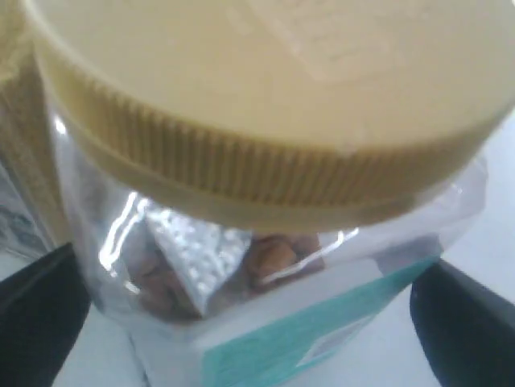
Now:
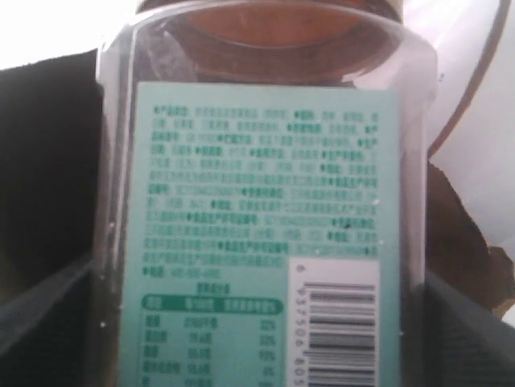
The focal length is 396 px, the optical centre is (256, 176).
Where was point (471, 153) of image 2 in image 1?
out of view
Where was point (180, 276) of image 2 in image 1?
moved
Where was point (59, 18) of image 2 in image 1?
out of view
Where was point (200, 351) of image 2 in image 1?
moved
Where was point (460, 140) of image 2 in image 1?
out of view
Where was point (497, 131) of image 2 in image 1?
out of view
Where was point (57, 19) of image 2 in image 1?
out of view
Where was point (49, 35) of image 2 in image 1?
out of view
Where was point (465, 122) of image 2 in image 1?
out of view
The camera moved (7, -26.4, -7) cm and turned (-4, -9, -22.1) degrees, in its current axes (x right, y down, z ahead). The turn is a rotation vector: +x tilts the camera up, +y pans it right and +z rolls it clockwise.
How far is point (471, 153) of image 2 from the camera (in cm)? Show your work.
Same point in image 1: out of view, so can't triangulate
Depth ≈ 54.8 cm
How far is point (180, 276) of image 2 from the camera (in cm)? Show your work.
Same point in image 1: it moved, so can't triangulate
Depth ≈ 6.5 cm
